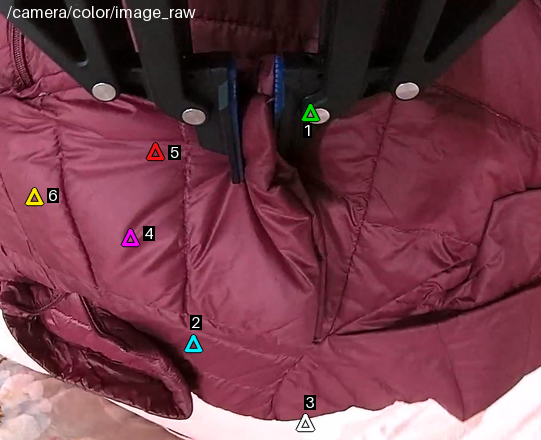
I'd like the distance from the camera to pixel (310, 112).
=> About 0.080 m from the camera.
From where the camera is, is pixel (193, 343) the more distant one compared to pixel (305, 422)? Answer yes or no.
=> No
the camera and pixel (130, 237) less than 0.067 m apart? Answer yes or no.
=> No
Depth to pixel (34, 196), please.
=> Depth: 0.145 m.
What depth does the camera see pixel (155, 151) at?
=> 0.124 m or so.
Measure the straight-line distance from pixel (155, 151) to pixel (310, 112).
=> They're about 0.077 m apart.
